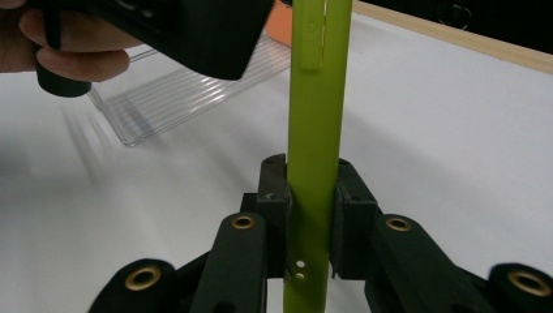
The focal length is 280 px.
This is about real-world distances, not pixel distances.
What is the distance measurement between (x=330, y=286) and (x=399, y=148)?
0.13 meters

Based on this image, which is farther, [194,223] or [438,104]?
[438,104]

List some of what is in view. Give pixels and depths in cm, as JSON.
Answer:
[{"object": "case", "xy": [314, 137], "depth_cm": 7.6}]

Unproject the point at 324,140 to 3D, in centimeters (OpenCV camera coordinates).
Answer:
(1.3, -0.4, 7.6)

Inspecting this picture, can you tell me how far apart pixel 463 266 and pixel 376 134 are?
0.12 metres

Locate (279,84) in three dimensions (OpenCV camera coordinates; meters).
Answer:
(0.004, -0.079, 0.311)

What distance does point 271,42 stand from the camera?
379 millimetres

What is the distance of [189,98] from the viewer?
0.30 m

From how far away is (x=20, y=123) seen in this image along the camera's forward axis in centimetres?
29.5

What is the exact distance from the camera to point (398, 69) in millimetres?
315

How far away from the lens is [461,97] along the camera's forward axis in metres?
0.27

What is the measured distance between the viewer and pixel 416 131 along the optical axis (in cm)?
24.5

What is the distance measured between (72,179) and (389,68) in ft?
1.08

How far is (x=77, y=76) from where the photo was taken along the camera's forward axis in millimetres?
153

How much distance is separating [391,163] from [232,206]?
127 millimetres

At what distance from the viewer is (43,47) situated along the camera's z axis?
0.16 meters

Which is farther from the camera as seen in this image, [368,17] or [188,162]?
[368,17]

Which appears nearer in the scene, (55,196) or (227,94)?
(55,196)
